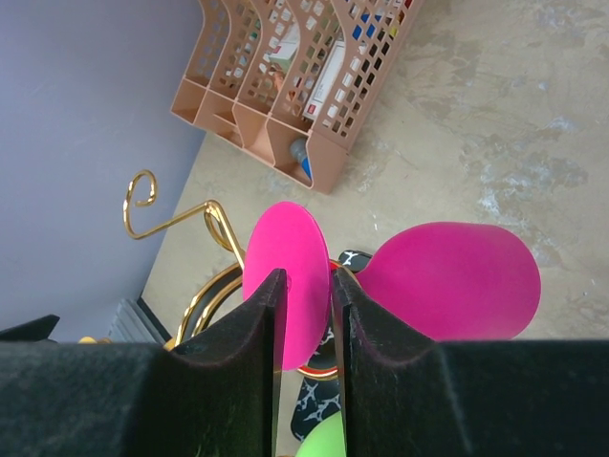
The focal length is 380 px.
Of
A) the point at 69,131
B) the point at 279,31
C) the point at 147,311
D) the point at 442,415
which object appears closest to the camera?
the point at 442,415

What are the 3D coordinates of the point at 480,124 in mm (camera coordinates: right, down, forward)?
(200, -118, 423)

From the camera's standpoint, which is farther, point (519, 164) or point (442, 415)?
point (519, 164)

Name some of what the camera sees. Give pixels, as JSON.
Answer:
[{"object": "pink wine glass", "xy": [447, 276]}]

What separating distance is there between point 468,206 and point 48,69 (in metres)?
0.624

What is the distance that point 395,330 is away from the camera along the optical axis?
8.4cm

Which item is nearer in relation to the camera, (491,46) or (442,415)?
(442,415)

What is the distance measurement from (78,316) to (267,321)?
2.731 feet

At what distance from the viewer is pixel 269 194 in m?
0.610

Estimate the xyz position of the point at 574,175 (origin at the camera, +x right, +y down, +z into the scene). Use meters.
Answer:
(0.265, -0.052, 0.361)

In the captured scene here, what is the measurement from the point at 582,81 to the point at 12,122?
73.8 cm

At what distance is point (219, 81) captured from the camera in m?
0.606

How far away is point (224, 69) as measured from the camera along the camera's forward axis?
606mm

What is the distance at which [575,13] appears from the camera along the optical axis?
0.380 metres

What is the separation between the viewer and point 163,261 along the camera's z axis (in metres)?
0.773

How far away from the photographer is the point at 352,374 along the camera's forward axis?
0.074 meters

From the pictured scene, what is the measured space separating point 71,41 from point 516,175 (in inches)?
25.33

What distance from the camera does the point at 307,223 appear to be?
168 millimetres
